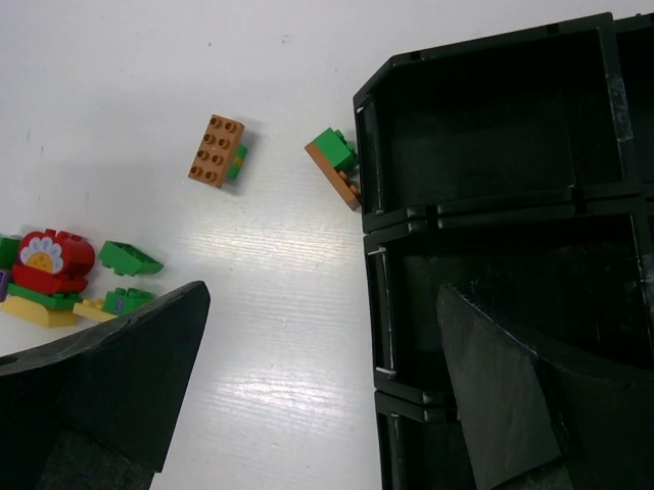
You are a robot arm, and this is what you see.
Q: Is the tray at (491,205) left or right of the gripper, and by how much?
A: 4.1 inches to the right
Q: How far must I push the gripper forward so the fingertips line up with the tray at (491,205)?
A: 4.0 inches
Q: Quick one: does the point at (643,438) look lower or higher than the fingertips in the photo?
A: lower
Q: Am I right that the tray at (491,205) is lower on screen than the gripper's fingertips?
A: no
